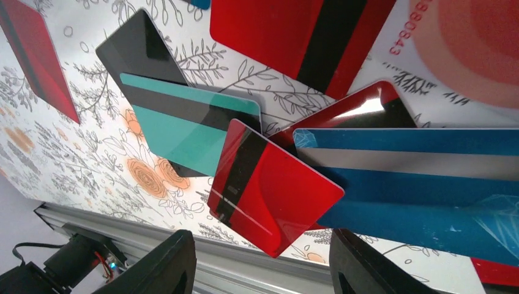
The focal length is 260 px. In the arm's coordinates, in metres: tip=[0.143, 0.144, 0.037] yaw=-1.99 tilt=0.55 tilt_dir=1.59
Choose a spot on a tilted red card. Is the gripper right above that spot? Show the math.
Tilted red card: pixel (269, 184)
Going straight down, the gripper lands at: (298, 190)
Error right in the image: about -0.015 m
Error up in the image: about -0.003 m
Image right, in the arm's axes = (cos(yaw), sin(yaw)) = (cos(-1.99), sin(-1.99)) = (-0.407, -0.913)
Image up, in the arm's axes = (-sin(yaw), cos(yaw)) = (0.913, -0.407)
Move = error right * image right + error up * image up = -0.015 * (-0.407, -0.913) + (-0.003) * (0.913, -0.407) = (0.003, 0.015) m
Goal = tip + move = (0.143, 0.144) + (0.003, 0.015) = (0.146, 0.159) m
Length of the move = sqrt(0.003^2 + 0.015^2) = 0.015 m
Lined up (within 0.02 m)? 0.015 < 0.02, so yes
